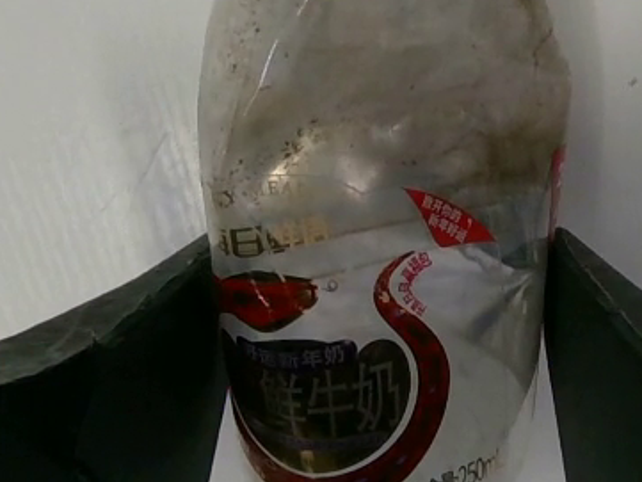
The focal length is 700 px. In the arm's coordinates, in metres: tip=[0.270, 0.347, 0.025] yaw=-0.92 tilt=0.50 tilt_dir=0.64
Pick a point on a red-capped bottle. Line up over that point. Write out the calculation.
Red-capped bottle: at (377, 248)
Spot straight below the gripper: (392, 242)
Offset right in the picture: about 0.000 m
Offset up in the picture: about 0.019 m
Picture right, in the arm's axes = (cos(yaw), sin(yaw)) = (cos(-0.92), sin(-0.92)) = (0.606, -0.796)
Picture up, in the arm's axes = (-sin(yaw), cos(yaw)) = (0.796, 0.606)
Move = offset right * picture right + offset up * picture up = 0.000 * (0.606, -0.796) + 0.019 * (0.796, 0.606) = (0.015, 0.012) m
Target = tip + move = (0.270, 0.347) + (0.015, 0.012) = (0.285, 0.359) m
Distance to move = sqrt(0.015^2 + 0.012^2) = 0.019 m
Lined up to begin with (within 0.02 m)? 0.019 < 0.02, so yes
